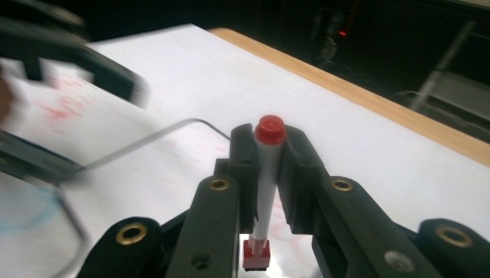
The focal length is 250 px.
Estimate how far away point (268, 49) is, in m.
0.546
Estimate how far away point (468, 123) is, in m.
1.349
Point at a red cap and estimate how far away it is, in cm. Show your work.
Location: (269, 130)
Endpoints: (255, 129), (284, 129)
Apparent size = 284 - 255 = 29 px
True size: about 1.0 cm
Depth = focal length * true size / apparent size = 250 * 1.0 / 29 = 8.6 cm
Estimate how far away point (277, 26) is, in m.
1.450
